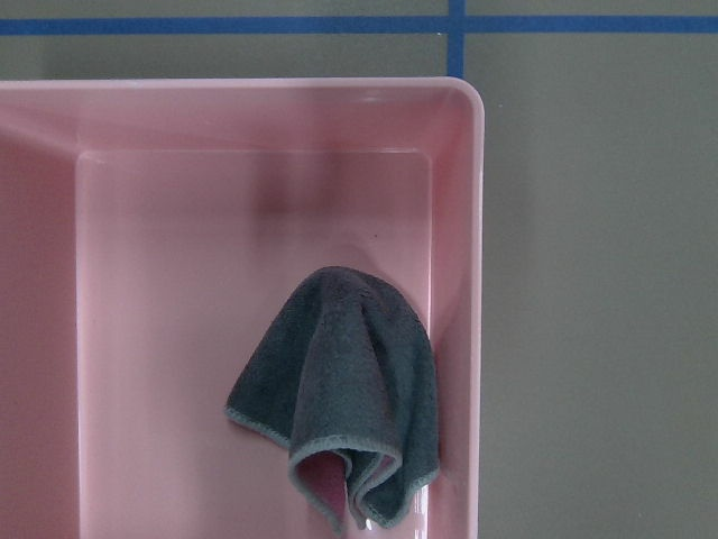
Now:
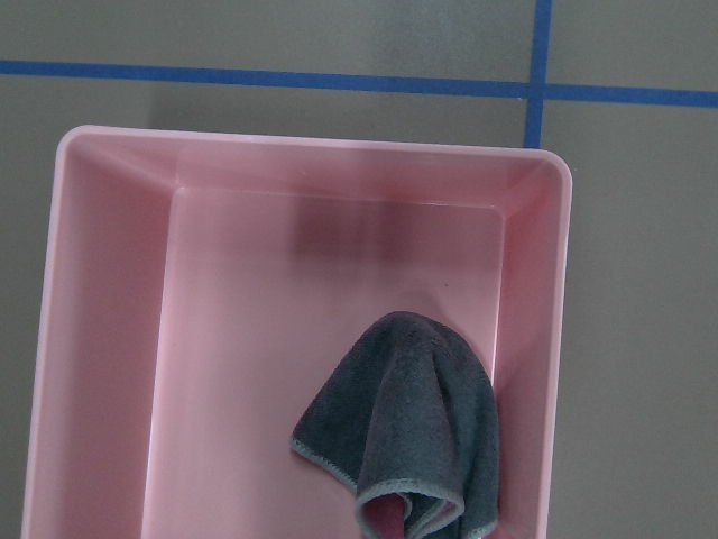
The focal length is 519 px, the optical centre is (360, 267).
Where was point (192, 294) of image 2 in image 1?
[108, 266]
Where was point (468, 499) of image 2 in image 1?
[408, 450]
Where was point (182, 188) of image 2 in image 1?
[86, 152]
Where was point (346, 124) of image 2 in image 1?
[258, 71]
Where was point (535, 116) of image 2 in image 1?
[456, 51]
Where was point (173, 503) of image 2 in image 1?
[110, 485]
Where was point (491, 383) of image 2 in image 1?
[428, 333]
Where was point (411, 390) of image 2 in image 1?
[339, 345]
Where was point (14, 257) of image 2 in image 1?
out of view
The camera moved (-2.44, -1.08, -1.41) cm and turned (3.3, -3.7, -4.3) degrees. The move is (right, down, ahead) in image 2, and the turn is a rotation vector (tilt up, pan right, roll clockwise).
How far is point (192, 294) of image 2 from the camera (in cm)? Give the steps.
Match in image 1: (108, 266)
Lens distortion: small
Without the rotation = (108, 266) rotated by (-3.3, 3.7, 4.3) degrees = (148, 278)
Shift in x = 148 − 192 = -44 px
Pixels from centre = 148 − 360 = -212 px
Depth = (focal length × move right − pixels from centre × move ahead) ÷ shift = (519 × (-2.44) − (-212) × (-1.41)) ÷ (-44) = (-1266.36 − 298.92) ÷ (-44) = -1565.28 ÷ (-44) = 35.6 cm
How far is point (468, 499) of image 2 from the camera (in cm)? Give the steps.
Match in image 1: (408, 450)
Lens distortion: small
Without the rotation = (408, 450) rotated by (-3.3, 3.7, 4.3) degrees = (428, 490)
Shift in x = 428 − 468 = -40 px
Pixels from centre = 428 − 360 = 68 px
Depth = (focal length × move right − pixels from centre × move ahead) ÷ shift = (519 × (-2.44) − 68 × (-1.41)) ÷ (-40) = (-1266.36 − (-95.88)) ÷ (-40) = -1170.48 ÷ (-40) = 29.3 cm
